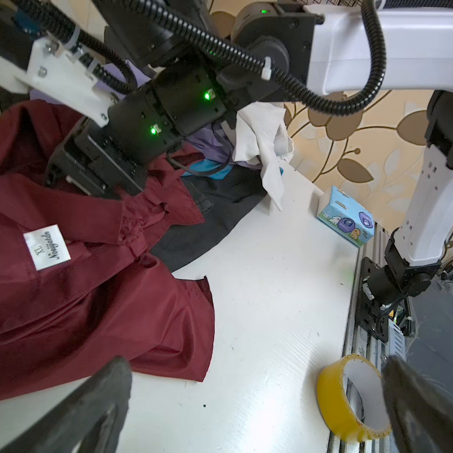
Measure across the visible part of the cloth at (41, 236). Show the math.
True span ≈ 25.5 cm
Opposite edges: (27, 102), (57, 384)
Span in the image = √((57 − 27)² + (384 − 102)²) = 284 px
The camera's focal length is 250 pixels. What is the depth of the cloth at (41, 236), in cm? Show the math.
Depth = focal length × true span ÷ span in the image = 250 × 25.5 ÷ 284 = 22.4 cm
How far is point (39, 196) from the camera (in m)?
0.21
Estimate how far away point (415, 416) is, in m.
0.07
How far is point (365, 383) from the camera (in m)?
0.37
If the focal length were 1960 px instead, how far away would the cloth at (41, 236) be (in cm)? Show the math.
Depth = focal length × true span ÷ span in the image = 1960 × 25.5 ÷ 284 = 176.0 cm
